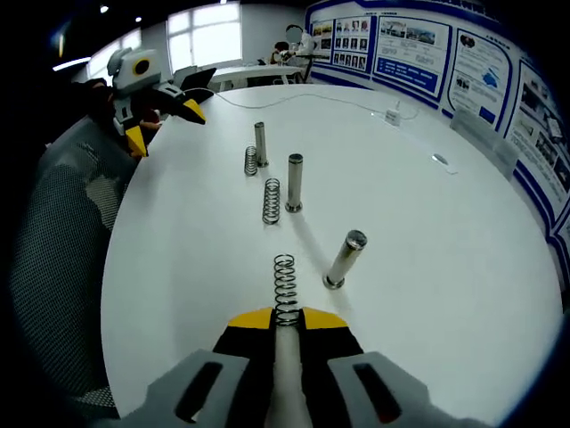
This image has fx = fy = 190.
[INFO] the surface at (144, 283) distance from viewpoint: 13 cm
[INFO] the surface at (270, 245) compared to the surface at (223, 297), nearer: the surface at (223, 297)
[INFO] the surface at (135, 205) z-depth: 19 cm
